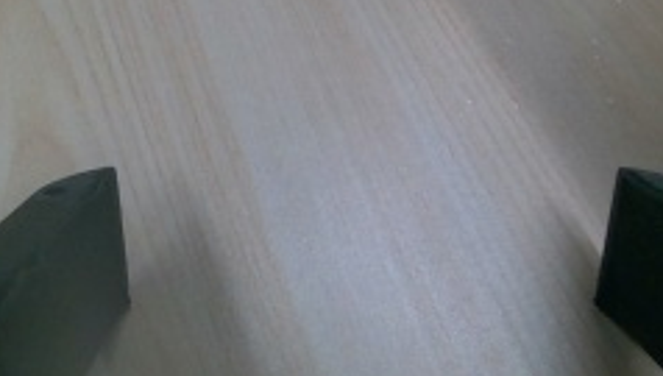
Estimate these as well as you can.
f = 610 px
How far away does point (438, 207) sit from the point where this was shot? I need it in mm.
111 millimeters
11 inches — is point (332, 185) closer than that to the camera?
yes
